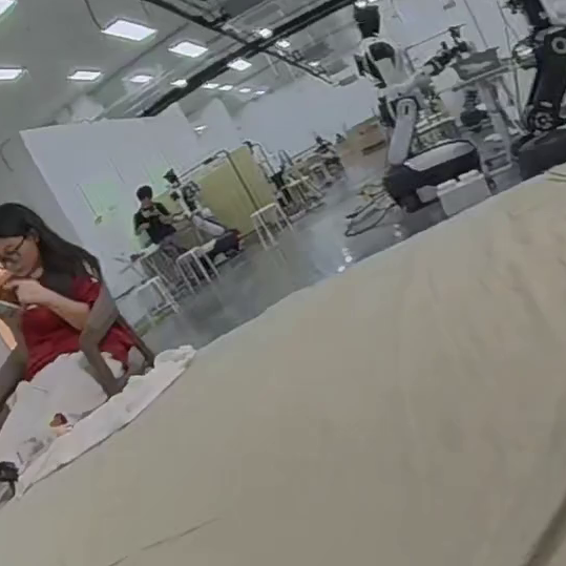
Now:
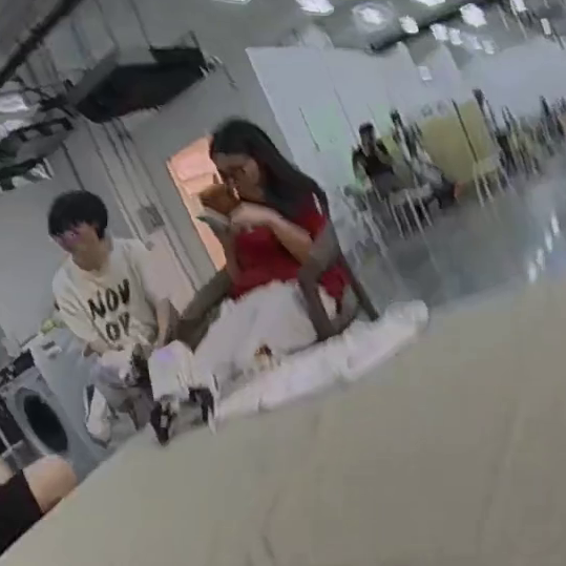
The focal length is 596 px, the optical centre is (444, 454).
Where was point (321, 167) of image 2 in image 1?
[103, 238]
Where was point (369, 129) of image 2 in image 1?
[147, 192]
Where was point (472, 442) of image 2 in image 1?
[216, 440]
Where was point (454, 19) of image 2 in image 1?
[221, 70]
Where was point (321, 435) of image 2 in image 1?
[105, 472]
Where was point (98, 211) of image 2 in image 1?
out of view
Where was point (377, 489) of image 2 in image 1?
[144, 497]
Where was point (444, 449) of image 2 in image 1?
[195, 452]
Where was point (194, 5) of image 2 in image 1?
out of view
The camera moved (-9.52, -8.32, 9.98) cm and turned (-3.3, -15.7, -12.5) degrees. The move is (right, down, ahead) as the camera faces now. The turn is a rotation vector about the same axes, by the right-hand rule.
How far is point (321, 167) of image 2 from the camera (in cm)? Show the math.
Match in image 1: (103, 238)
Lens distortion: too large to triangulate
Depth ≈ 676.3 cm
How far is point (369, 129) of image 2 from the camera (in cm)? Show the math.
Match in image 1: (147, 192)
Lens distortion: too large to triangulate
Depth ≈ 693.7 cm
